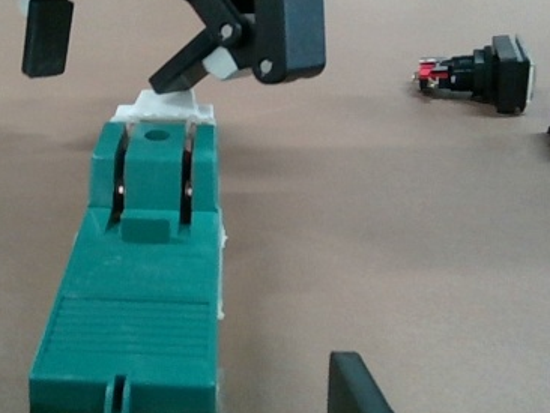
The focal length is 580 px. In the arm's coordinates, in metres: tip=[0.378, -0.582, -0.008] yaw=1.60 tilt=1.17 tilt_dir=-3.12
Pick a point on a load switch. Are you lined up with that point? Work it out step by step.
Load switch: pixel (135, 307)
Where the gripper would land if lowered straight down: (157, 384)
Offset right in the picture ≈ -0.004 m
Offset up in the picture ≈ -0.002 m
Picture right, in the arm's axes = (cos(yaw), sin(yaw)) = (cos(1.60), sin(1.60)) = (-0.029, 1.000)
Picture up, in the arm's axes = (-sin(yaw), cos(yaw)) = (-1.000, -0.029)
Move = offset right × picture right + offset up × picture up = -0.004 × (-0.029, 1.000) + (-0.002) × (-1.000, -0.029) = (0.002, -0.004) m
Target = tip + move = (0.378, -0.582) + (0.002, -0.004) = (0.380, -0.586) m
Distance to move = √(0.002² + (-0.004)²) = 0.004 m
Lined up (within 0.02 m)? 0.004 < 0.02, so yes
